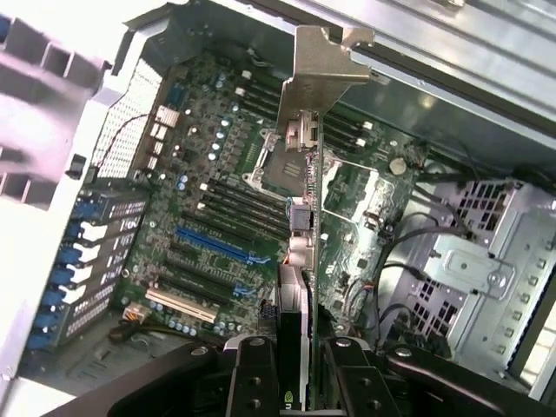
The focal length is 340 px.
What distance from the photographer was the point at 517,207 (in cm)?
33.0

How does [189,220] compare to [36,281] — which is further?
[189,220]

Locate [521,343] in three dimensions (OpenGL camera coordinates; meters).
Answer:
(0.246, -0.132, -0.340)

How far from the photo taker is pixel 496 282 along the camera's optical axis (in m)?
0.334

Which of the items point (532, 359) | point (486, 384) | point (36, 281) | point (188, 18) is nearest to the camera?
point (486, 384)

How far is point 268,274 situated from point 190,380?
0.322 meters

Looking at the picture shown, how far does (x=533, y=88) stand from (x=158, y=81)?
440 millimetres

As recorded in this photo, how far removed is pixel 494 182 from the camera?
1.198 feet

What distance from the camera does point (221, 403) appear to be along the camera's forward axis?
0.095 m

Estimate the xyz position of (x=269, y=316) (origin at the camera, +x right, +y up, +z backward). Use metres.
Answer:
(-0.003, -0.041, -0.135)

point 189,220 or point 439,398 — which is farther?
point 189,220

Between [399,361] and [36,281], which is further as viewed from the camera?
[36,281]

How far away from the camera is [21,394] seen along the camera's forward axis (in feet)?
0.882

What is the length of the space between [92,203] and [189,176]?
130 millimetres

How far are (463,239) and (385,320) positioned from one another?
0.465 ft

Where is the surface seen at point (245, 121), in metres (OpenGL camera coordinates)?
(-0.037, 0.106, -0.397)

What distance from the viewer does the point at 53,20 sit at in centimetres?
40.4

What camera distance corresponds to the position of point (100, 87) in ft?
1.355

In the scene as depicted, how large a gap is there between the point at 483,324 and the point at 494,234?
0.298 ft

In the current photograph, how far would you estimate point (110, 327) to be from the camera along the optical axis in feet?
1.245

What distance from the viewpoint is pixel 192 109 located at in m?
0.395

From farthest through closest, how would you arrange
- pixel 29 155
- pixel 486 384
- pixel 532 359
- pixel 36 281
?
pixel 29 155
pixel 532 359
pixel 36 281
pixel 486 384

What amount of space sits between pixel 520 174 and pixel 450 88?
17.0cm
